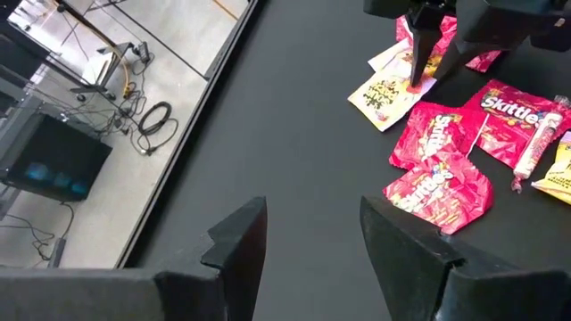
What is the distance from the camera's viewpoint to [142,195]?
6.040 feet

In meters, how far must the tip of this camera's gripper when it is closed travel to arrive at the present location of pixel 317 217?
0.224

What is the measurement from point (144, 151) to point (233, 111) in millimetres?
1799

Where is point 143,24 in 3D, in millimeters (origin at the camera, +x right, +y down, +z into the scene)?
(-1562, -1502, 3096)

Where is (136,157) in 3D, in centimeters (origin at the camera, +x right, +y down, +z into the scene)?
(-108.0, -4.3, 206.1)

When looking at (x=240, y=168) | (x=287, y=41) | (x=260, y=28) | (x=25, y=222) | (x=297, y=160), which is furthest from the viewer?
(x=25, y=222)

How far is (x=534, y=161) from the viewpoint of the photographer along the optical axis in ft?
0.814

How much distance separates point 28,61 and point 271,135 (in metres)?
3.006

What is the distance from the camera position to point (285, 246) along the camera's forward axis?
32.9cm

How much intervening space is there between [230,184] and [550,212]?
343 millimetres

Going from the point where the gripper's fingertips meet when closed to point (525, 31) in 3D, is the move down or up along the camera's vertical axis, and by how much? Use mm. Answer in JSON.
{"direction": "up", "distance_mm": 112}

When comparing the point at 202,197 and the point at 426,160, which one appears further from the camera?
the point at 202,197

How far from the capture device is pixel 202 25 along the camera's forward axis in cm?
249.4

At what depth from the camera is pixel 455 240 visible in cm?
7.0

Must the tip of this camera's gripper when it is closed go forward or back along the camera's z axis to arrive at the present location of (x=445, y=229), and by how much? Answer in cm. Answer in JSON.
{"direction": "forward", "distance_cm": 15.3}

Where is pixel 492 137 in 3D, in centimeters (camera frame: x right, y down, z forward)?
(19.8, -2.5, 27.7)

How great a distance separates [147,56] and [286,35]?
103.06 inches

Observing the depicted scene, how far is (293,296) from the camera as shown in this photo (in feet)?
0.986

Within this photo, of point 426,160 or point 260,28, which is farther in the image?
point 260,28

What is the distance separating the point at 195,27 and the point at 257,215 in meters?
2.852

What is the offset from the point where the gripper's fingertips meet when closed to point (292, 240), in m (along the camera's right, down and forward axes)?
(-0.005, 0.068, 0.219)

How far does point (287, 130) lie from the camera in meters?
0.404

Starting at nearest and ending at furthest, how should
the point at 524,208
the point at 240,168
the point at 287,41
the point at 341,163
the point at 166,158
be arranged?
the point at 524,208 → the point at 341,163 → the point at 240,168 → the point at 287,41 → the point at 166,158

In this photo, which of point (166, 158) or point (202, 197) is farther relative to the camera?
point (166, 158)

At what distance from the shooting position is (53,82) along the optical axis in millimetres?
2620

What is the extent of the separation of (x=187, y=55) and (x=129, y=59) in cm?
80.8

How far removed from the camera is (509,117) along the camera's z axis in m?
0.276
